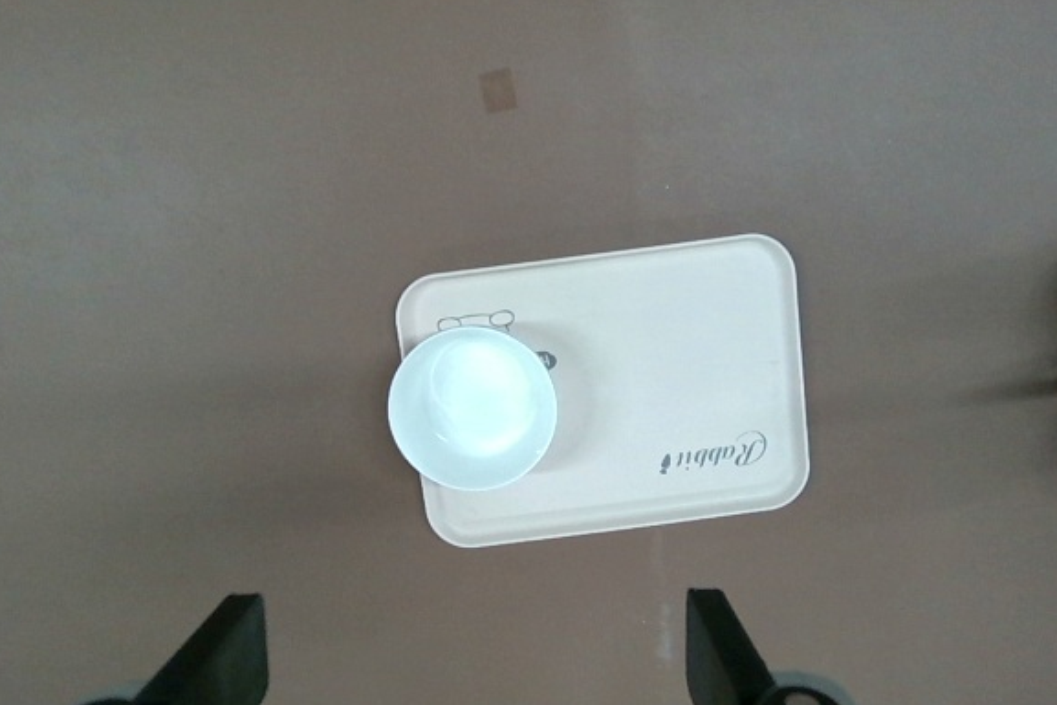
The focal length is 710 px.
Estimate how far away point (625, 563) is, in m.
0.58
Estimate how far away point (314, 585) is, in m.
0.58
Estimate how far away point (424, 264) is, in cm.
54.5
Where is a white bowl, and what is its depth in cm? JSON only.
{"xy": [471, 396], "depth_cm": 54.2}
